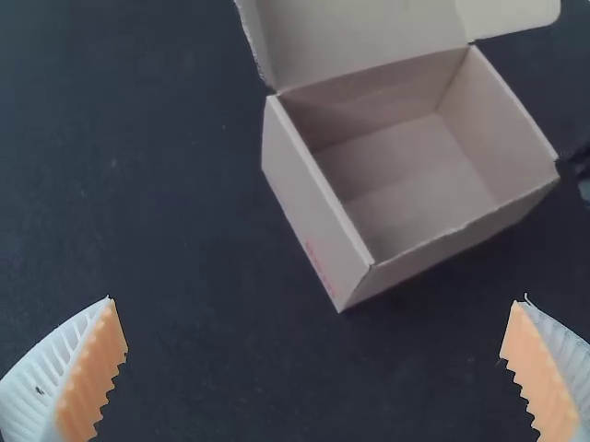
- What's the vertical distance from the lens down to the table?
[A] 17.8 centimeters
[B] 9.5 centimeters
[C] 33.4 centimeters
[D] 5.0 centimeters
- [C]
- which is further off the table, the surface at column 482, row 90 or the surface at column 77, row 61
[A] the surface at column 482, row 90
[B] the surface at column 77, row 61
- [A]
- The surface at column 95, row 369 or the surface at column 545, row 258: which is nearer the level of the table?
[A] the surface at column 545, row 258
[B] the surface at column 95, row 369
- [A]
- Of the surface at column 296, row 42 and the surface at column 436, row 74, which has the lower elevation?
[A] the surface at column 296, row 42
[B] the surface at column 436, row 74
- [B]
